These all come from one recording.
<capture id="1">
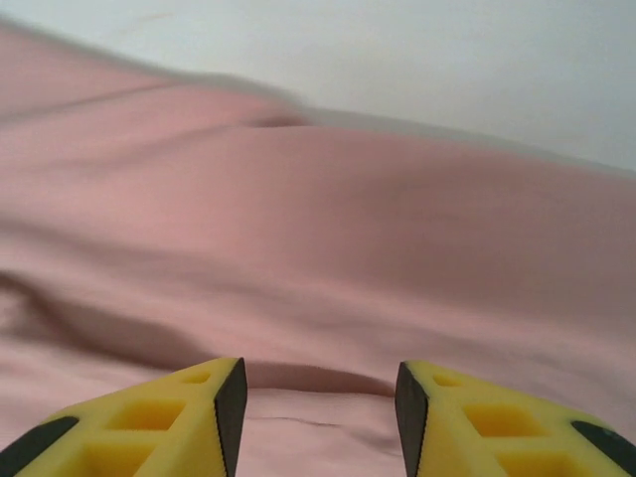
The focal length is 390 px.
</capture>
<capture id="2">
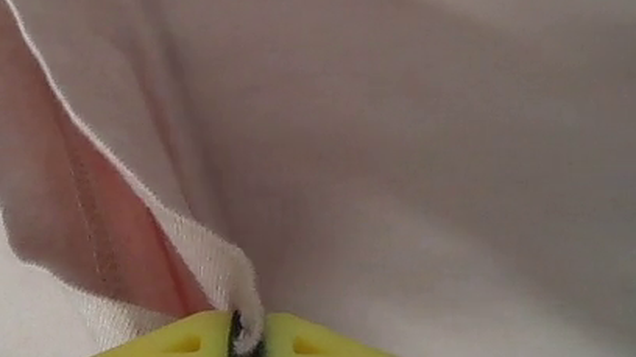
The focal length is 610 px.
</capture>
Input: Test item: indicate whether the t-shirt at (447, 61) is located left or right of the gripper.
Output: right
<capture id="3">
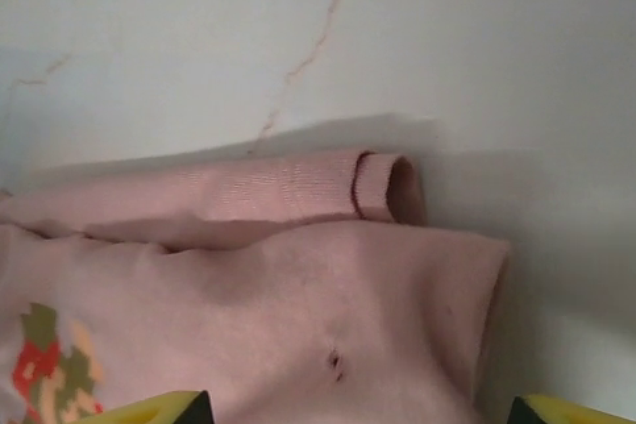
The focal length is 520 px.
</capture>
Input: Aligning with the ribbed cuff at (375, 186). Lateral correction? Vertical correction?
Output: right: 0.1 in, up: 1.1 in
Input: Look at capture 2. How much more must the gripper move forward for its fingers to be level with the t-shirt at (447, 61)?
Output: ~2.1 in
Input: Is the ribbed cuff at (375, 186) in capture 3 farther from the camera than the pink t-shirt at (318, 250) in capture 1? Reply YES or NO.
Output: NO
